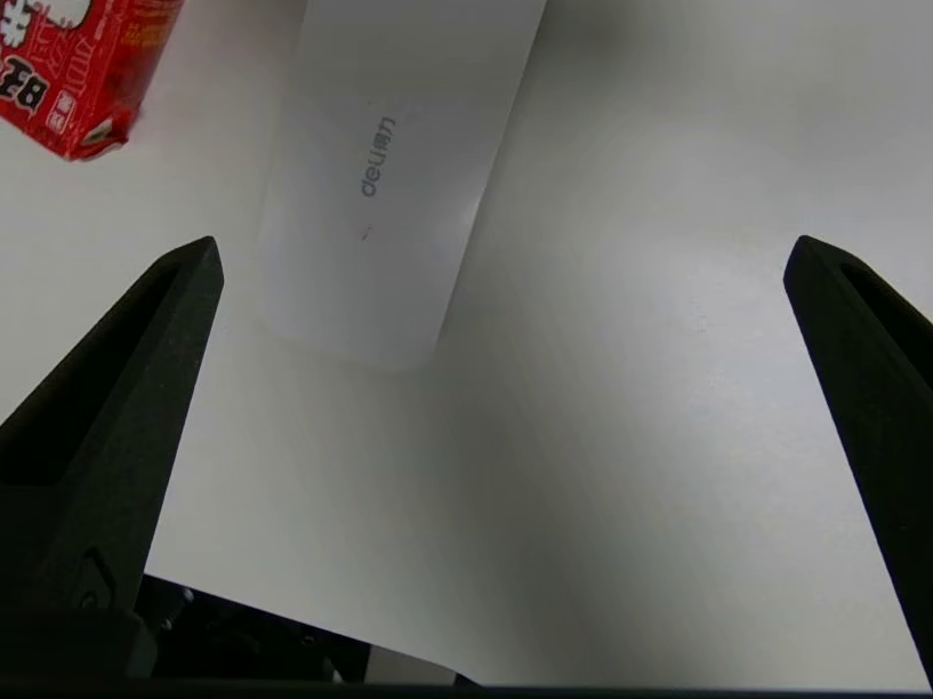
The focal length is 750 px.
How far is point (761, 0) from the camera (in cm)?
21.1
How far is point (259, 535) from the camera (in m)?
0.296
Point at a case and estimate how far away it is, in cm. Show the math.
Position in the image: (400, 134)
Edges: (285, 100), (493, 162)
Size in the image = √((493 − 285)² + (162 − 100)²) = 217 px
Actual size ≈ 7.1 cm
Depth = focal length × actual size ÷ size in the image = 750 × 7.1 ÷ 217 = 24.5 cm
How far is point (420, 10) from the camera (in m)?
0.228
